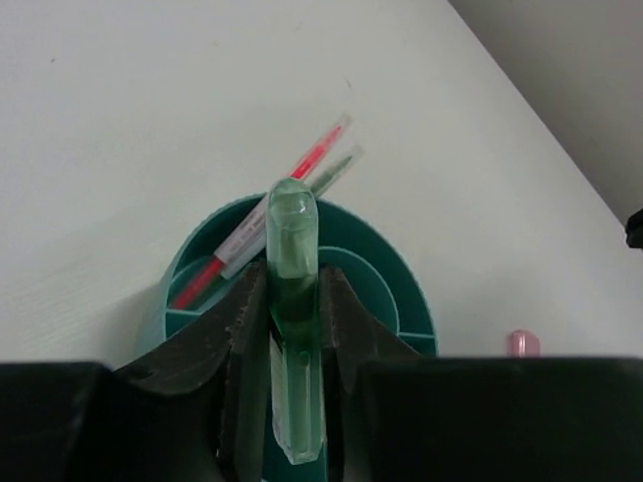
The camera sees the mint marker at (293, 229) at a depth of 5.2 inches.
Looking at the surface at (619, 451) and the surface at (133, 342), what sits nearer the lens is the surface at (619, 451).
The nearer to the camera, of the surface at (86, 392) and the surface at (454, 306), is the surface at (86, 392).
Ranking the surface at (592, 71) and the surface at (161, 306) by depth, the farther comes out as the surface at (592, 71).
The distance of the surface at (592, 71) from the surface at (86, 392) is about 29.8 inches.
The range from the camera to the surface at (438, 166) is 19.9 inches.
